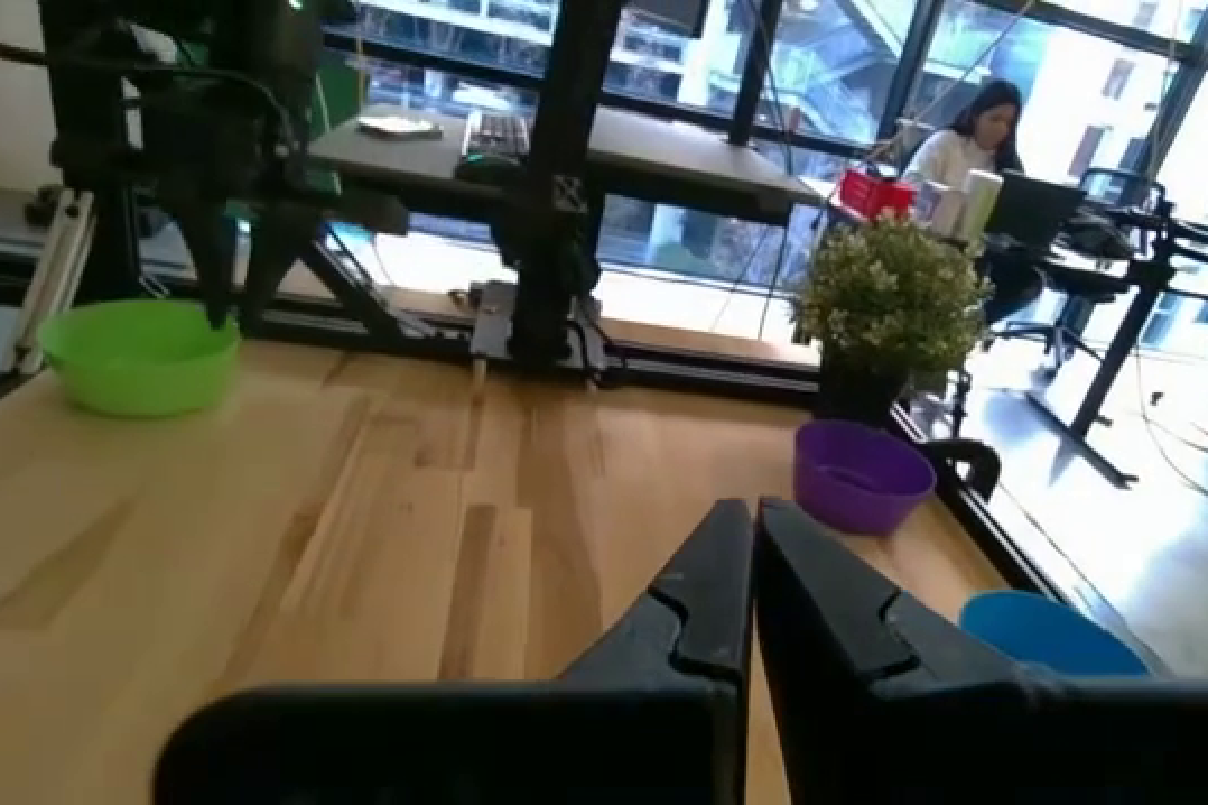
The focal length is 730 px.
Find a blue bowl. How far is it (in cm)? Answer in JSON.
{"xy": [1025, 624], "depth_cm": 45.8}
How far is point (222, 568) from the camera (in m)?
0.395
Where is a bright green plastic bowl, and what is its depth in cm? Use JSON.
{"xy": [153, 371], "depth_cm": 48.6}
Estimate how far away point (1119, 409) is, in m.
3.689
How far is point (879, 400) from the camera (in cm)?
68.8
